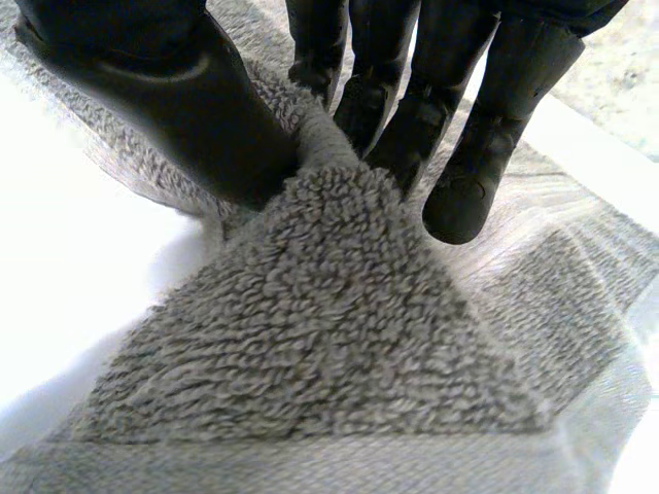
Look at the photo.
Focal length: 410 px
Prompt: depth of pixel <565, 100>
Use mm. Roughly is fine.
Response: 632 millimetres.

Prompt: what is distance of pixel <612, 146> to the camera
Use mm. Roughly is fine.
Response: 556 millimetres.

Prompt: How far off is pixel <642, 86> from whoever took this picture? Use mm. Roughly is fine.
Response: 570 millimetres.

